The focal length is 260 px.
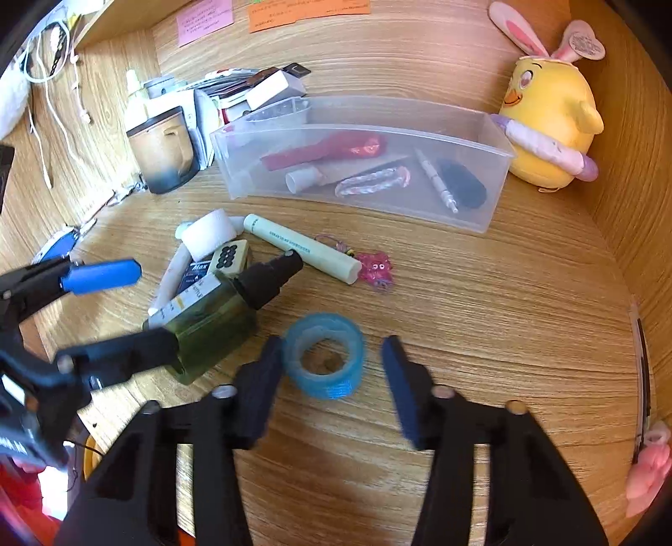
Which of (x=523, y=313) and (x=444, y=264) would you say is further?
(x=444, y=264)

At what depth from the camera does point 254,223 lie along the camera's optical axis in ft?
0.645

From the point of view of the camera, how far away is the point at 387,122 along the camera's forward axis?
0.279 metres

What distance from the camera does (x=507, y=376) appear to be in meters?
0.108

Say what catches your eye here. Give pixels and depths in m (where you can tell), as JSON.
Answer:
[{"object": "brown mug", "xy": [164, 147], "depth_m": 0.261}, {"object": "pale green tube", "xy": [303, 248]}, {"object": "yellow chick plush", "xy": [550, 122]}, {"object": "pink charm", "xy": [378, 269], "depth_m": 0.158}, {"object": "blue tape roll", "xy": [324, 355], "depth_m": 0.131}, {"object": "green pump bottle", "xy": [210, 319], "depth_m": 0.110}]

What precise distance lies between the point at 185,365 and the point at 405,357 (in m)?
0.098

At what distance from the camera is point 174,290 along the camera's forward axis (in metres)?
0.163

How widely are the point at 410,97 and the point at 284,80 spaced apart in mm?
192

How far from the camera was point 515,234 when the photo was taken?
0.181 m

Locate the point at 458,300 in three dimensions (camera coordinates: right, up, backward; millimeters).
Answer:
(78, -13, -145)

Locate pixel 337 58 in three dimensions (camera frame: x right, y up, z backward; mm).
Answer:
(11, 347, -300)

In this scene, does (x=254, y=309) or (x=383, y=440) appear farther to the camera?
(x=254, y=309)

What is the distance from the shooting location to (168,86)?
1.146 ft

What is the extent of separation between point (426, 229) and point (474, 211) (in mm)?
42

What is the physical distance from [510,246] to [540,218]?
8.0 centimetres

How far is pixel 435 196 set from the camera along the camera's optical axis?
179 millimetres

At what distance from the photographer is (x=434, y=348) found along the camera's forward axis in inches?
4.99

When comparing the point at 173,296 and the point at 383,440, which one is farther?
the point at 173,296
